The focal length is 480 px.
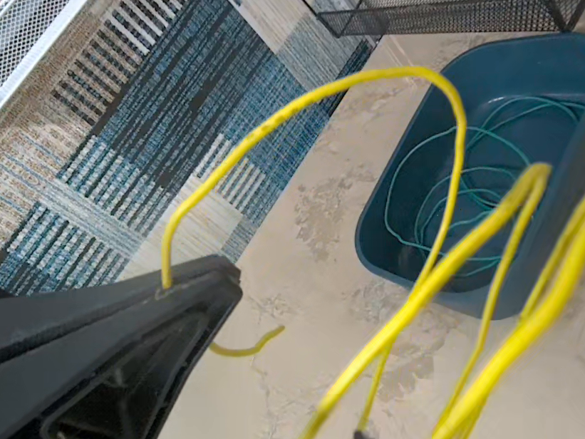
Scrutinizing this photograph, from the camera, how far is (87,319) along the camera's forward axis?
0.146 m

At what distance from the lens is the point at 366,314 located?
0.485 m

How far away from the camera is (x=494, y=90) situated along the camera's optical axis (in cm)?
49.5

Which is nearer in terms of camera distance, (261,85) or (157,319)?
(157,319)

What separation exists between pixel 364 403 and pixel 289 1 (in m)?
0.541

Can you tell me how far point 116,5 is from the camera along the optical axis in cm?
59.3

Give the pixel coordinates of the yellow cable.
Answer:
(581, 253)

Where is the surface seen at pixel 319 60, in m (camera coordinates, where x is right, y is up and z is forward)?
(0.043, 0.240, 0.764)

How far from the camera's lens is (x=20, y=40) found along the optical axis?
0.494 meters

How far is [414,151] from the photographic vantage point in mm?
464

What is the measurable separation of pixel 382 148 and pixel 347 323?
0.215 metres

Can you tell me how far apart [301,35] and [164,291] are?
65.8 centimetres

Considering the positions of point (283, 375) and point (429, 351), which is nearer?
point (429, 351)

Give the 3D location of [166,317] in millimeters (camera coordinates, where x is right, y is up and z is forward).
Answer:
(-38, -27, 144)

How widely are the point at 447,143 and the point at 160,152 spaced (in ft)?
1.257

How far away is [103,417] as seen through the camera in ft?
0.523

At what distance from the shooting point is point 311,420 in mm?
461

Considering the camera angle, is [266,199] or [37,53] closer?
[37,53]
